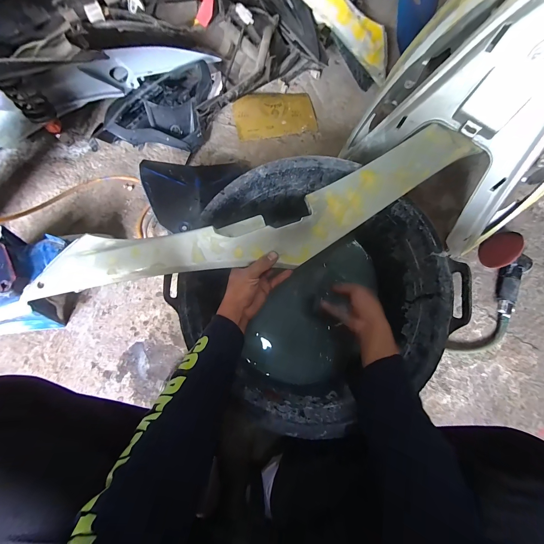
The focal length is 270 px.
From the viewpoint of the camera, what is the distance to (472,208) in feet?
1.699

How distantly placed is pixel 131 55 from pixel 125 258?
604 millimetres

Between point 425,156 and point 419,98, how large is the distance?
0.329 ft

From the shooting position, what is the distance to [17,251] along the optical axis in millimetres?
528

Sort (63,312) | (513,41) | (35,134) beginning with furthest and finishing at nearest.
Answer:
(35,134) > (63,312) > (513,41)

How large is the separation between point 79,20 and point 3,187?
533 mm

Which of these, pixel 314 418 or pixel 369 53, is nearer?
pixel 314 418

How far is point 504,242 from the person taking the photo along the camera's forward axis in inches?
24.69

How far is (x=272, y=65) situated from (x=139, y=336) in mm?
693

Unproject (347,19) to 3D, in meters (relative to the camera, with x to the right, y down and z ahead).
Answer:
(0.180, -0.607, 0.643)

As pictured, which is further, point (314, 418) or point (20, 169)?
point (20, 169)

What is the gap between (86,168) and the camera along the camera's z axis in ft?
2.334

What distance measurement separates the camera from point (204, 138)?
74.0 centimetres

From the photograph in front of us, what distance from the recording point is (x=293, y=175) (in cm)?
51.9

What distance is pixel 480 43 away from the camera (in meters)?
0.389

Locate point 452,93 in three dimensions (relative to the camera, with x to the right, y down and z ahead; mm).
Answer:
(292, -288, 432)

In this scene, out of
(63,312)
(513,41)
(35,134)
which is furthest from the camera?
(35,134)

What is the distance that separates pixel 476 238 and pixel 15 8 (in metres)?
0.839

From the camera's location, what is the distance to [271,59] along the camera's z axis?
1.975ft

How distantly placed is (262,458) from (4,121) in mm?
1002

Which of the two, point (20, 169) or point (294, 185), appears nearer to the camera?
point (294, 185)

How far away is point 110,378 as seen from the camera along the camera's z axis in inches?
23.02

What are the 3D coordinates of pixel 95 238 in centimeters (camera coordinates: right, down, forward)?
(-27.7, -5.3, 42.1)
